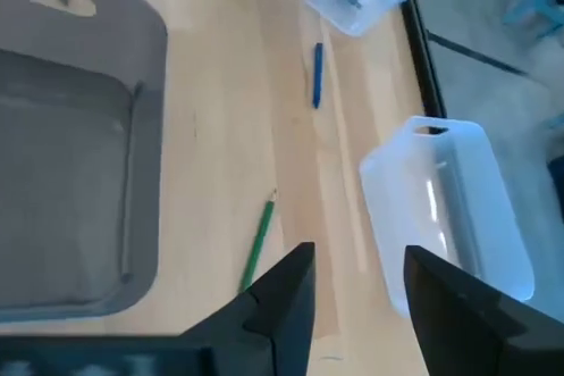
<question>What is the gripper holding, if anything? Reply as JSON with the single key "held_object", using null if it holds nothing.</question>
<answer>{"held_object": null}</answer>
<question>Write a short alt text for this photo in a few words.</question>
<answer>Robot gripper above pencils and bins on a wooden table</answer>
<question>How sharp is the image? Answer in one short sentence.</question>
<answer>The image is somewhat soft and blurry, but the main objects are still easy to make out.</answer>
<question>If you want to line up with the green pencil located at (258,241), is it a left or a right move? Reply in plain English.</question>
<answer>With the gripper as reference, the green pencil located at (258,241) sits to the left.</answer>
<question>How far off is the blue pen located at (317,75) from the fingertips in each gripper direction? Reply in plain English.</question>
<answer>The TCP reaches the blue pen located at (317,75) after a tool-frame translation of 0.5 in left, 1.7 in up and 13.3 in forward.</answer>
